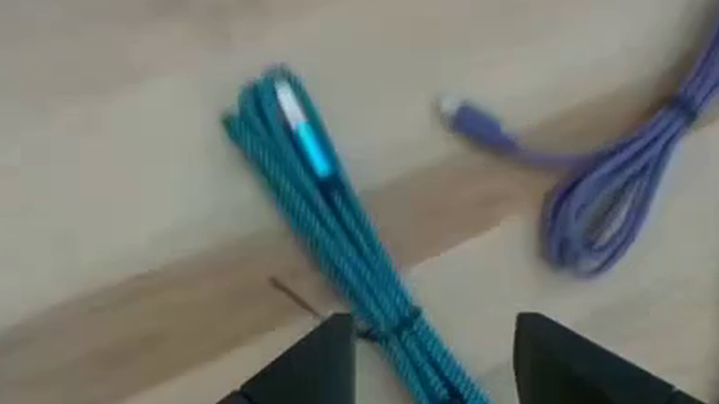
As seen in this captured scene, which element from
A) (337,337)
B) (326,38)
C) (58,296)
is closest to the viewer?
(337,337)

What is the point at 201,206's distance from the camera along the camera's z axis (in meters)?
0.19

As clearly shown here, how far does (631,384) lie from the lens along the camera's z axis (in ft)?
0.24

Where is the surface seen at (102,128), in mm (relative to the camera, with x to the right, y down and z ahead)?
(-77, -22, 185)

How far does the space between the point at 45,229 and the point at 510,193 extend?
147 mm

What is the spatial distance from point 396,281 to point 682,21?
0.498 ft

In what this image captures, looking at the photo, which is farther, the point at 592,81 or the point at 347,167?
the point at 592,81

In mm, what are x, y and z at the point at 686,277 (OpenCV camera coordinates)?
(123, 29, 221)

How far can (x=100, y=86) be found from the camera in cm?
18.6

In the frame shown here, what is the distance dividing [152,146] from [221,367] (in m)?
0.07

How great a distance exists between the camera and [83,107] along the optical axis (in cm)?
18.5

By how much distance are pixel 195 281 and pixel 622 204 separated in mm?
145

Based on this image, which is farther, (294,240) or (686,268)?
(686,268)

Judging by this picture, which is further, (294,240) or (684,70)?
(684,70)

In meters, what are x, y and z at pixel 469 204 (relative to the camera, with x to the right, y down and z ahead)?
(0.037, 0.001, 0.206)

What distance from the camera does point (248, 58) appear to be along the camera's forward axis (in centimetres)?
19.6

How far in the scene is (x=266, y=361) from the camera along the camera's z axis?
189 millimetres

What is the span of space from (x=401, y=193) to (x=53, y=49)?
114 mm

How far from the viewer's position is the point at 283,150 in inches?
7.11

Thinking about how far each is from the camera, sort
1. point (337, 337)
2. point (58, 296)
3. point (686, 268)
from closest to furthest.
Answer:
point (337, 337) → point (58, 296) → point (686, 268)

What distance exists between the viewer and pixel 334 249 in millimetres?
183

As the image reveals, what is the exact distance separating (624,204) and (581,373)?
0.482 feet

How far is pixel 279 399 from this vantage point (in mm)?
71
